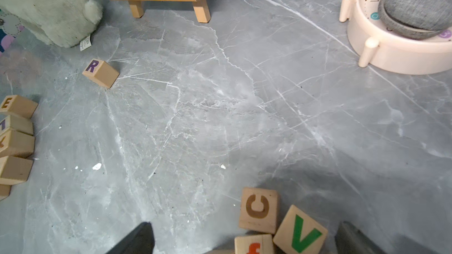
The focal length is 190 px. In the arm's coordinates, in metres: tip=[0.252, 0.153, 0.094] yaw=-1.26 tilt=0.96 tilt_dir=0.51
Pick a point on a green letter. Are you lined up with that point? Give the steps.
Green letter: pixel (298, 245)
Where the gripper would land, going straight down: (260, 231)
Gap right in the picture ≈ 0.028 m
Gap up in the picture ≈ -0.008 m
Picture right, in the arm's axes = (cos(yaw), sin(yaw)) = (cos(-1.26), sin(-1.26)) = (0.306, -0.952)
Picture up, in the arm's axes = (-sin(yaw), cos(yaw)) = (0.952, 0.306)
Move = gap right * picture right + gap up * picture up = 0.028 * (0.306, -0.952) + (-0.008) * (0.952, 0.306) = (0.001, -0.029) m
Target = tip + move = (0.252, 0.153) + (0.001, -0.029) = (0.253, 0.124) m
Length of the move = sqrt(0.001^2 + (-0.029)^2) = 0.029 m
Lined up (within 0.02 m)? 0.029 >= 0.02, so no
